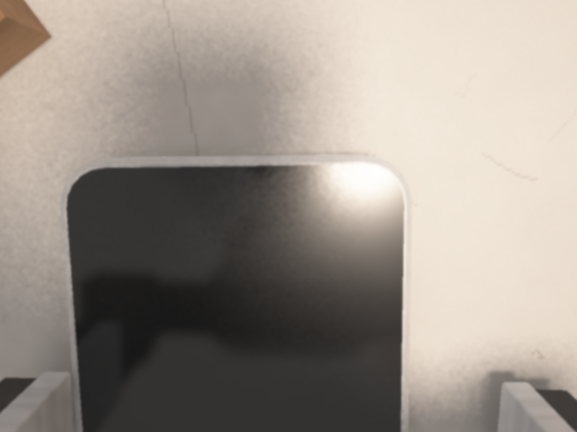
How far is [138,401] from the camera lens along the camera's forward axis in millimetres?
125

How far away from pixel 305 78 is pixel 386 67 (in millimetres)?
18

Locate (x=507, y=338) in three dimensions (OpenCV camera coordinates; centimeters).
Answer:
(5.3, 2.9, 13.0)

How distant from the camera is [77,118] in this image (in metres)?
0.125

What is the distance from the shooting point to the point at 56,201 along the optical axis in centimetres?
12.7

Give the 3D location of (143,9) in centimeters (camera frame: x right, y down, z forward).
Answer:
(-3.2, -4.6, 12.1)

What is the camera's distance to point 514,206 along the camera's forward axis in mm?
126

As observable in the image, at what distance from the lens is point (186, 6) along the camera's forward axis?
12.1 centimetres

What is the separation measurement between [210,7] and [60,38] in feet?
0.112

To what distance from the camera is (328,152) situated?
0.409 ft

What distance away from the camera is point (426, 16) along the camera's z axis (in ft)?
0.395

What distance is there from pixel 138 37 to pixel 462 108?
0.245ft

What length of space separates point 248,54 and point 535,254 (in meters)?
0.081

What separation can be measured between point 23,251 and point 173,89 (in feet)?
0.172

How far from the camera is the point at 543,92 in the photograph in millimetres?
122

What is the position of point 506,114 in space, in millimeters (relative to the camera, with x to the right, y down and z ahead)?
(50, -23, 123)

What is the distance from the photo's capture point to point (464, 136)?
0.406ft
